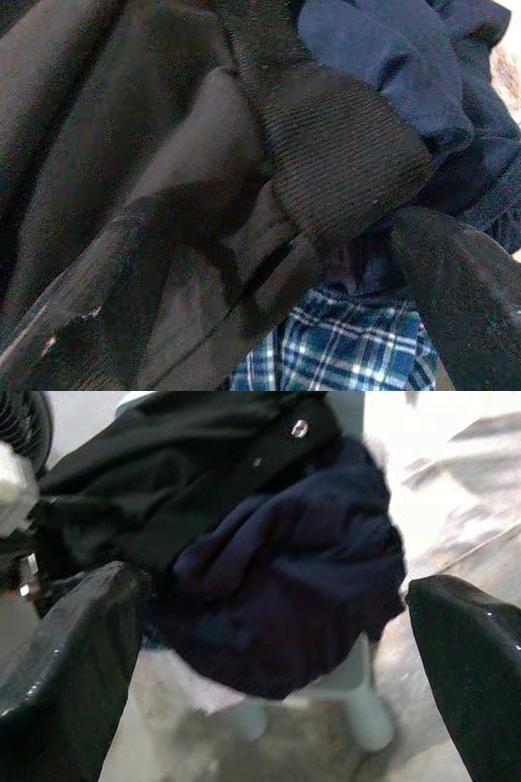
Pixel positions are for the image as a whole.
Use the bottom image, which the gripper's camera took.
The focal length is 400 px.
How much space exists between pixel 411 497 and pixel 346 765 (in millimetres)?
696

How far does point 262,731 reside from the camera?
0.876m

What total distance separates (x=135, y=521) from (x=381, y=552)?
22.0 centimetres

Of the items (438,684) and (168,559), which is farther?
(168,559)

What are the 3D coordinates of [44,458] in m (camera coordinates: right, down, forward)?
(-0.373, -0.220, 0.646)

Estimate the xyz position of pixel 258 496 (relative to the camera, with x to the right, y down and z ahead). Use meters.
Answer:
(-0.002, -0.083, 0.355)

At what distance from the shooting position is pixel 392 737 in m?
0.782

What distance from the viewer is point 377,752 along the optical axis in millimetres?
782

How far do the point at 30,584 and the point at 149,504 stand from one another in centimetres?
12.1

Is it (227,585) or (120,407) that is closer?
(227,585)

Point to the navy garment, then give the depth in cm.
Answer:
(279, 592), 33.2 cm

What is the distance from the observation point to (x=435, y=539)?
96.6 cm

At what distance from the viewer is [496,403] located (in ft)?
3.750

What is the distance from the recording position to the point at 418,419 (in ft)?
3.969

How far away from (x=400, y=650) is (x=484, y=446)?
652 millimetres

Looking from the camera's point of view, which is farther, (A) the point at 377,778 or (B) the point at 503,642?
(A) the point at 377,778

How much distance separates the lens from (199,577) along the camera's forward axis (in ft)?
1.057

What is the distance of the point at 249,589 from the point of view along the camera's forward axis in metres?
0.331
